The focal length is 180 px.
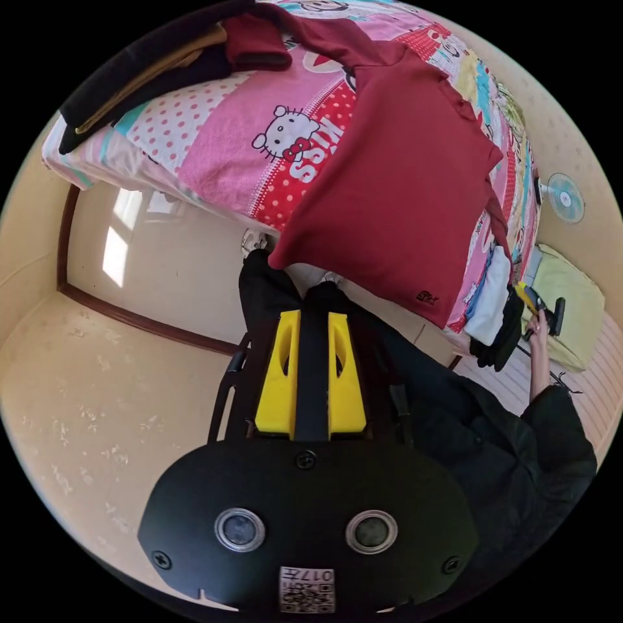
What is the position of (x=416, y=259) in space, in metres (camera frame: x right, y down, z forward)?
(0.229, -0.128, 0.363)

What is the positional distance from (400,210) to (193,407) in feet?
3.28

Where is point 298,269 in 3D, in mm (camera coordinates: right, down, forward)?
(-94, -265, 1001)

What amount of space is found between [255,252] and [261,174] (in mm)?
555

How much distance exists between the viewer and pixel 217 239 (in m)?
0.79

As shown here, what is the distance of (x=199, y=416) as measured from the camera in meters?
0.63

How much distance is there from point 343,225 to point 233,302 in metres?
0.87

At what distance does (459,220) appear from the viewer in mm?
363

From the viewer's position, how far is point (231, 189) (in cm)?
22.0

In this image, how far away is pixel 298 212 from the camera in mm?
255

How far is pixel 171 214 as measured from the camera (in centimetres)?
64.5

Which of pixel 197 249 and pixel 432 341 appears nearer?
pixel 197 249

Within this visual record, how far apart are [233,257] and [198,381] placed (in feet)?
2.17

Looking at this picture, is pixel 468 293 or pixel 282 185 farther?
pixel 468 293

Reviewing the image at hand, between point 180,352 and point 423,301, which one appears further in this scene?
point 180,352

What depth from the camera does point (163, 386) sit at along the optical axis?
63.8 cm

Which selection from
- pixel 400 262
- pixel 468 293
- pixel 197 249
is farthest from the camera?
pixel 197 249

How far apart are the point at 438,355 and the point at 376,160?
2.48 meters

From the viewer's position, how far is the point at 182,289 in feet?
2.79

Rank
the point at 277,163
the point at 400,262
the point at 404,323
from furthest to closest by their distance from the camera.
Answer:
the point at 404,323
the point at 400,262
the point at 277,163

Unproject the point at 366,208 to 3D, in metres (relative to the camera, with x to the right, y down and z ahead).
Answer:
(0.088, -0.185, 0.274)

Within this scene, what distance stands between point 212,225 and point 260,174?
2.376ft

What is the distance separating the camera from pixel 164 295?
82.3cm
